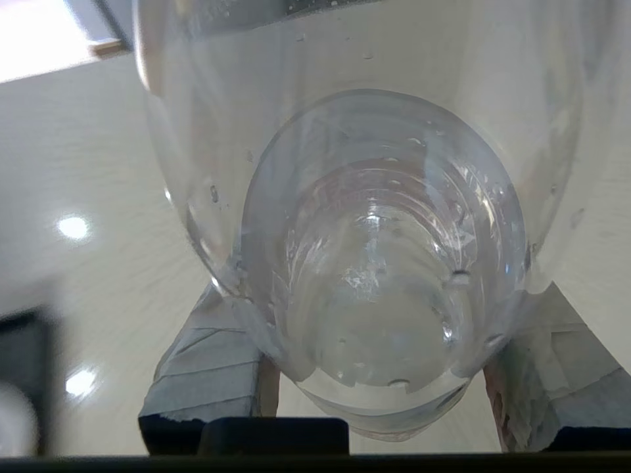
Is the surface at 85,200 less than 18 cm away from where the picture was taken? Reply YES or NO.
NO
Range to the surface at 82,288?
34.7 cm
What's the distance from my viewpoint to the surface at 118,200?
37.8 cm
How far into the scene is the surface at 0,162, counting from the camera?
40.9 cm
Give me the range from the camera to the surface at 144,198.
37.7 cm
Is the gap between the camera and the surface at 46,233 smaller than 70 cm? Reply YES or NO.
YES
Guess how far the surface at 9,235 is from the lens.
37.3 cm
